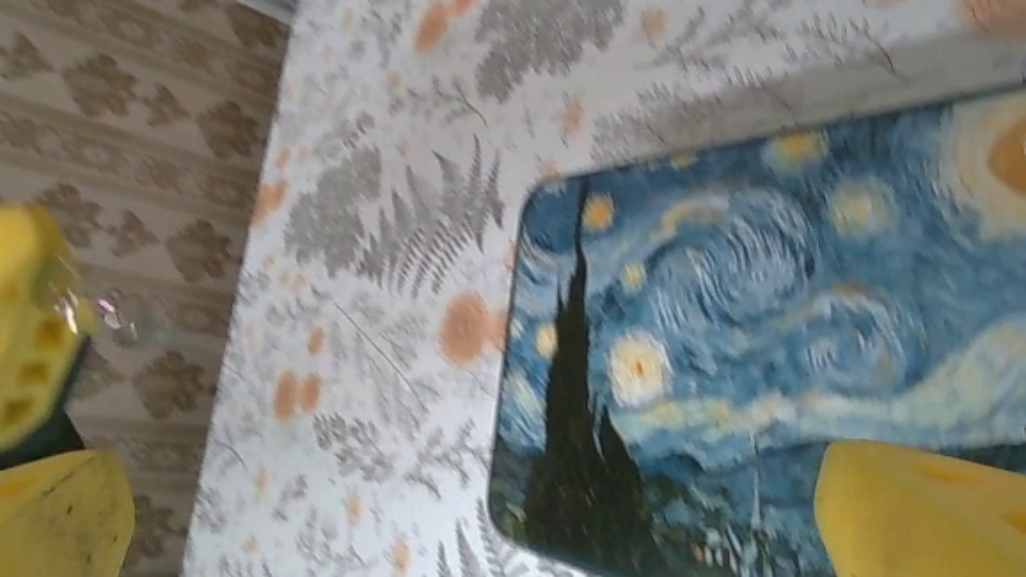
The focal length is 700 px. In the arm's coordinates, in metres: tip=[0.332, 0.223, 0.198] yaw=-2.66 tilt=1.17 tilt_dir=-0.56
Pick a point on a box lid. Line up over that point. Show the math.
Box lid: pixel (780, 324)
Spot straight below the gripper: (964, 519)
Gap right in the image ~ -0.005 m
Gap up in the image ~ 0.044 m
Image right, in the arm's axes = (cos(yaw), sin(yaw)) = (cos(-2.66), sin(-2.66)) = (-0.886, -0.463)
Image up, in the arm's axes = (-sin(yaw), cos(yaw)) = (0.463, -0.886)
Move = gap right * image right + gap up * image up = -0.005 * (-0.886, -0.463) + 0.044 * (0.463, -0.886) = (0.025, -0.037) m
New position = tip + move = (0.332, 0.223) + (0.025, -0.037) = (0.357, 0.186) m
Length of the move = sqrt(0.025**2 + (-0.037)**2) = 0.045 m
Lined up before moving (within 0.02 m)? 0.045 >= 0.02, so no
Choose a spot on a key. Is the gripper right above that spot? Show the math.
Key: pixel (75, 308)
Spot straight below the gripper: (964, 519)
Gap right in the image ~ -0.115 m
Gap up in the image ~ 0.050 m
Image right, in the arm's axes = (cos(yaw), sin(yaw)) = (cos(-2.66), sin(-2.66)) = (-0.886, -0.463)
Image up, in the arm's axes = (-sin(yaw), cos(yaw)) = (0.463, -0.886)
Move = gap right * image right + gap up * image up = -0.115 * (-0.886, -0.463) + 0.050 * (0.463, -0.886) = (0.125, 0.009) m
New position = tip + move = (0.332, 0.223) + (0.125, 0.009) = (0.457, 0.232) m
Length of the move = sqrt(0.125**2 + 0.009**2) = 0.125 m
Lined up (within 0.02 m)? 0.125 >= 0.02, so no
